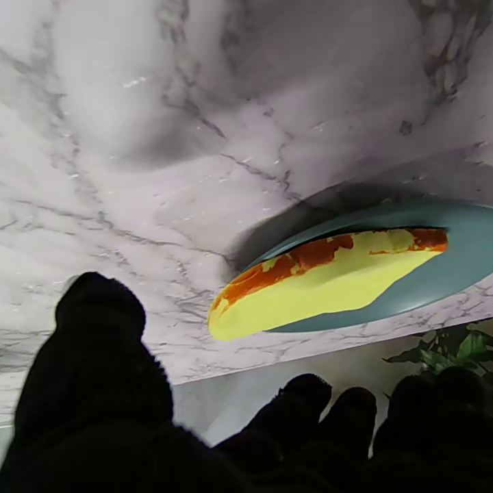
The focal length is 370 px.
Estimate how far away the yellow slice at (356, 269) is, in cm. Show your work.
Real size ≈ 13.1 cm
Edge pixels: (212, 304), (445, 248)
Size in pixels = √((445 - 212)² + (304 - 248)²) = 240 px
Distance = focal length × real size / size in pixels = 370 × 13.1 / 240 = 20.2 cm
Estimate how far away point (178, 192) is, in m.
0.151
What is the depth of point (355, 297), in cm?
24.4
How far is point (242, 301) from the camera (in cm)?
18.8
